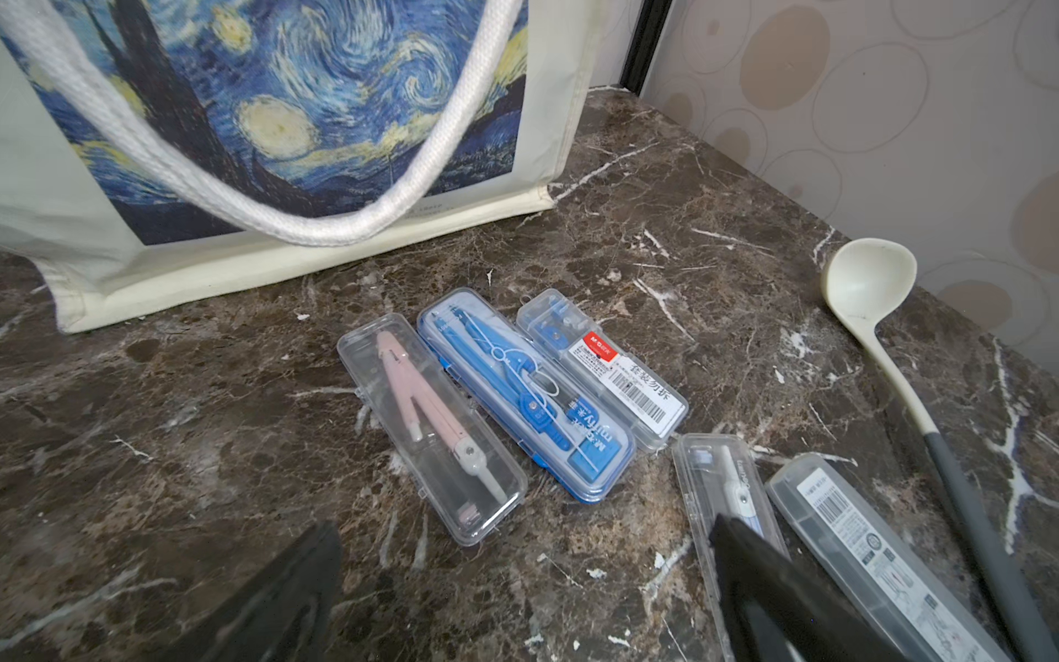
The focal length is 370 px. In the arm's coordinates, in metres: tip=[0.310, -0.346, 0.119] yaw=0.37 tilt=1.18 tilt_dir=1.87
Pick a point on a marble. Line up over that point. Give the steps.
Marble: pixel (189, 435)
Where the gripper would land: (486, 597)
Gap right in the picture ≈ -0.164 m
Gap up in the picture ≈ 0.065 m
Picture right, in the arm's axes = (cos(yaw), sin(yaw)) = (cos(0.37), sin(0.37)) = (0.932, 0.362)
Picture up, in the arm's axes = (-sin(yaw), cos(yaw)) = (-0.362, 0.932)
Move = gap right × picture right + gap up × picture up = -0.164 × (0.932, 0.362) + 0.065 × (-0.362, 0.932) = (-0.176, 0.001) m
Goal = tip + move = (0.310, -0.346) + (-0.176, 0.001) = (0.134, -0.345) m
Length of the move = √((-0.176)² + 0.001²) = 0.176 m
Lined up before the move (within 0.02 m)? 0.176 ≥ 0.02, so no
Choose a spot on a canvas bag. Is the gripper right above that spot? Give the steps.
Canvas bag: pixel (299, 92)
Where the gripper would land: (486, 597)
Gap right in the picture ≈ -0.108 m
Gap up in the picture ≈ 0.160 m
Picture right, in the arm's axes = (cos(yaw), sin(yaw)) = (cos(0.37), sin(0.37)) = (0.932, 0.362)
Picture up, in the arm's axes = (-sin(yaw), cos(yaw)) = (-0.362, 0.932)
Move = gap right × picture right + gap up × picture up = -0.108 × (0.932, 0.362) + 0.160 × (-0.362, 0.932) = (-0.159, 0.110) m
Goal = tip + move = (0.310, -0.346) + (-0.159, 0.110) = (0.151, -0.236) m
Length of the move = √((-0.159)² + 0.110²) = 0.193 m
Lined up (within 0.02 m)? 0.193 ≥ 0.02, so no
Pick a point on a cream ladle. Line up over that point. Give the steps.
Cream ladle: pixel (869, 274)
Where the gripper would land: (486, 597)
Gap right in the picture ≈ 0.317 m
Gap up in the picture ≈ 0.222 m
Picture right, in the arm's axes = (cos(yaw), sin(yaw)) = (cos(0.37), sin(0.37)) = (0.932, 0.362)
Picture up, in the arm's axes = (-sin(yaw), cos(yaw)) = (-0.362, 0.932)
Move = gap right × picture right + gap up × picture up = 0.317 × (0.932, 0.362) + 0.222 × (-0.362, 0.932) = (0.215, 0.322) m
Goal = tip + move = (0.310, -0.346) + (0.215, 0.322) = (0.525, -0.024) m
Length of the move = √(0.215² + 0.322²) = 0.387 m
Lined up before the move (within 0.02 m)? 0.387 ≥ 0.02, so no
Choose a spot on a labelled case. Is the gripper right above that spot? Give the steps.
Labelled case: pixel (564, 332)
Where the gripper would land: (486, 597)
Gap right in the picture ≈ 0.042 m
Gap up in the picture ≈ 0.142 m
Picture right, in the arm's axes = (cos(yaw), sin(yaw)) = (cos(0.37), sin(0.37)) = (0.932, 0.362)
Picture up, in the arm's axes = (-sin(yaw), cos(yaw)) = (-0.362, 0.932)
Move = gap right × picture right + gap up × picture up = 0.042 × (0.932, 0.362) + 0.142 × (-0.362, 0.932) = (-0.012, 0.148) m
Goal = tip + move = (0.310, -0.346) + (-0.012, 0.148) = (0.298, -0.198) m
Length of the move = √((-0.012)² + 0.148²) = 0.148 m
Lined up (within 0.02 m)? 0.148 ≥ 0.02, so no
